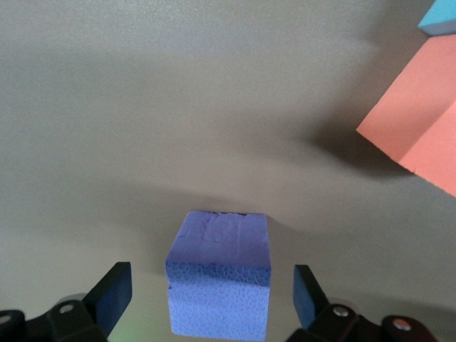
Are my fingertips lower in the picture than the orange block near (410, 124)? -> Yep
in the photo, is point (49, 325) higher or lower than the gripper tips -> Lower
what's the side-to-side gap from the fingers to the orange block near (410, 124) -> Right by 9.5 centimetres
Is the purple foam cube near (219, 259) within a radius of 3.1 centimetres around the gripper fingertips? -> Yep
